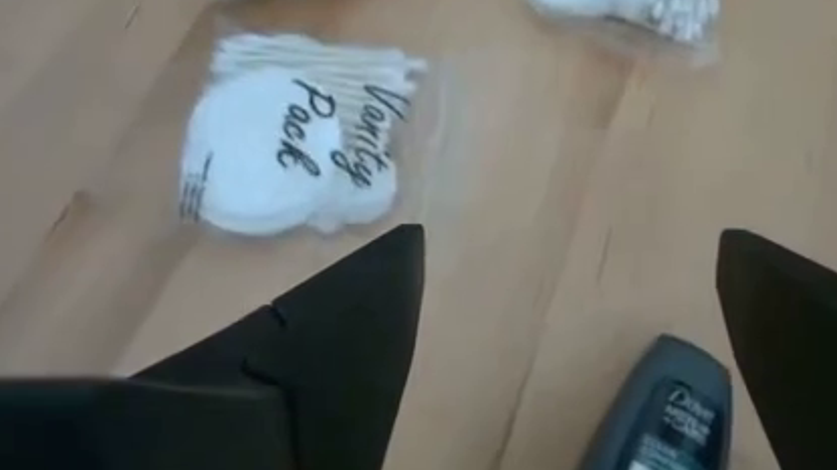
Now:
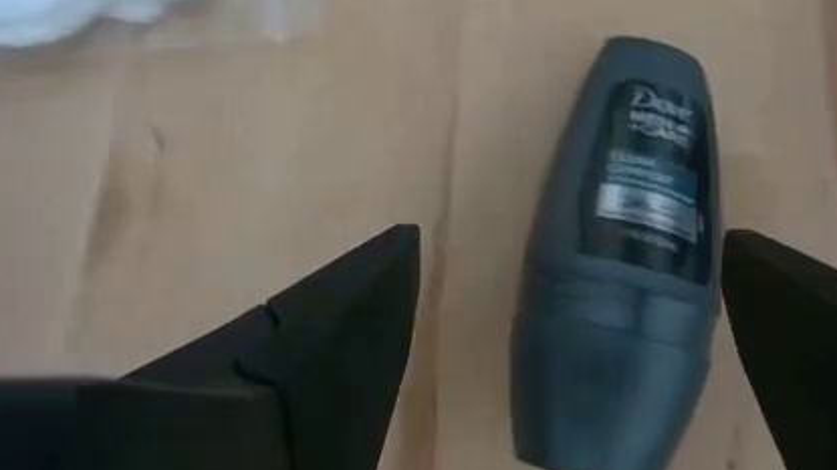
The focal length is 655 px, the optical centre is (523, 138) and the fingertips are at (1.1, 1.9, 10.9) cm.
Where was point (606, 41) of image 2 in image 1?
[657, 336]
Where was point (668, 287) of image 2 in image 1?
out of view
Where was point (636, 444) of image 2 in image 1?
out of view
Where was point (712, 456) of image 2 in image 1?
out of view
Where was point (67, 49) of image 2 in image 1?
[275, 241]
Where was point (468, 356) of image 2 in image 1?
out of view
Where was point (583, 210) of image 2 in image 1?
out of view
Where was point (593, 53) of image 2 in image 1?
[647, 343]
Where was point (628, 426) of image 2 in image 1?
out of view
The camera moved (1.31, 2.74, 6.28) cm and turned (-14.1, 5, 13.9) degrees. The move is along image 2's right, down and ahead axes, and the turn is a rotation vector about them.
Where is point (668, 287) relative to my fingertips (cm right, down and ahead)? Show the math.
Match in image 1: out of view, so can't triangulate
Depth ≈ 14.1 cm
Right of the camera = (x - centre x) · depth / focal length = (668 - 523) · 14.1 / 655 = 3.1 cm
Down from the camera = (y - centre y) · depth / focal length = (287 - 138) · 14.1 / 655 = 3.2 cm
From the fingertips = (right, down, depth) - fingertips = (3.1, 3.2, 14.1) - (1.1, 1.9, 10.9) = (2.0, 1.3, 3.2) cm
Would the fingertips close on that exact spot? no
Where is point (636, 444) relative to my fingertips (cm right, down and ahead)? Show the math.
Match in image 1: out of view, so can't triangulate
Depth ≈ 13.3 cm
Right of the camera = (x - centre x) · depth / focal length = (636 - 523) · 13.3 / 655 = 2.3 cm
Down from the camera = (y - centre y) · depth / focal length = (444 - 138) · 13.3 / 655 = 6.2 cm
From the fingertips = (right, down, depth) - fingertips = (2.3, 6.2, 13.3) - (1.1, 1.9, 10.9) = (1.2, 4.3, 2.4) cm
Would the fingertips close on that exact spot? no
